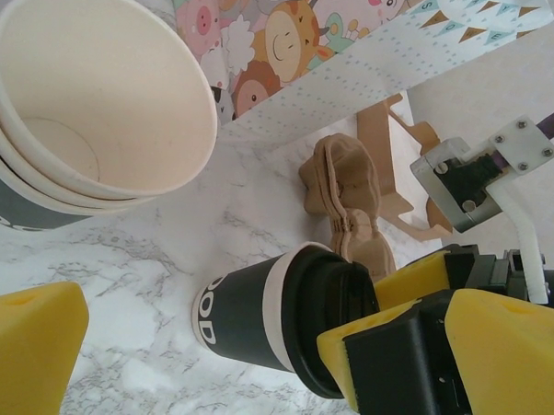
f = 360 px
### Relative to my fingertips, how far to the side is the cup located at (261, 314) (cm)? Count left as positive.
+0.4

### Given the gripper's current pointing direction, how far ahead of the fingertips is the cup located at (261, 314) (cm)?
8.9

